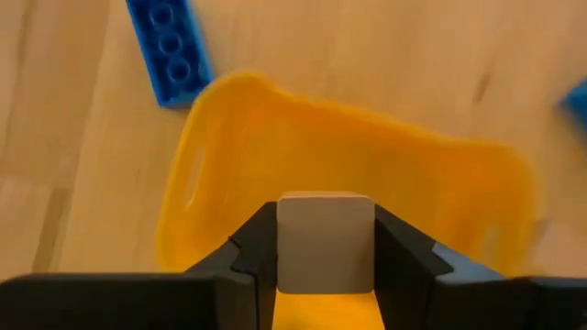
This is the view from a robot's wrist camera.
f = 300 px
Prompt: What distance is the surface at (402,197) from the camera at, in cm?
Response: 18.6

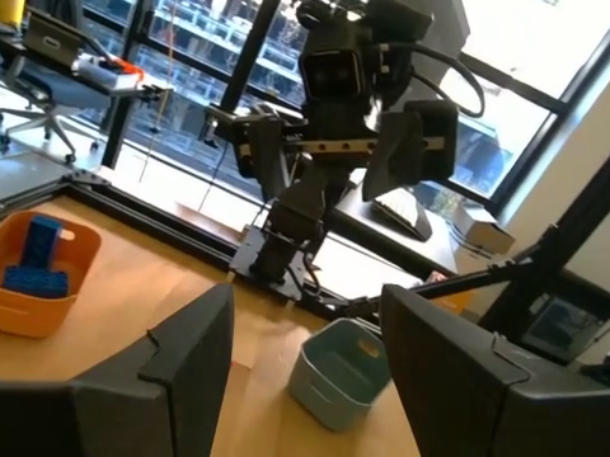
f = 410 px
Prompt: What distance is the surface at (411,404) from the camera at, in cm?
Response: 8.8

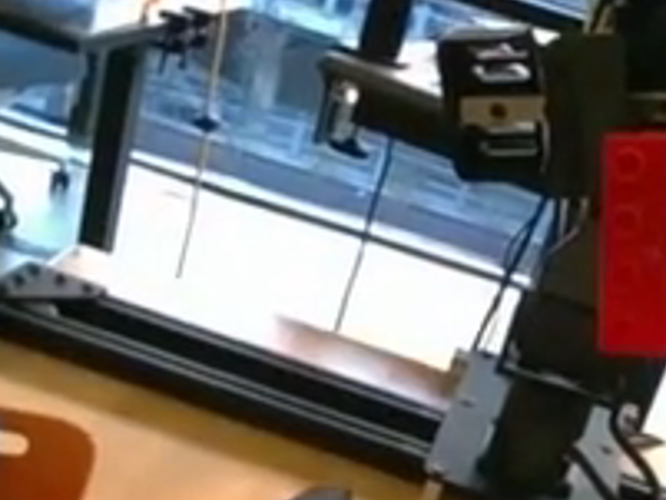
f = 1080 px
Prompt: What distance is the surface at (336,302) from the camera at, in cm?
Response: 293.3

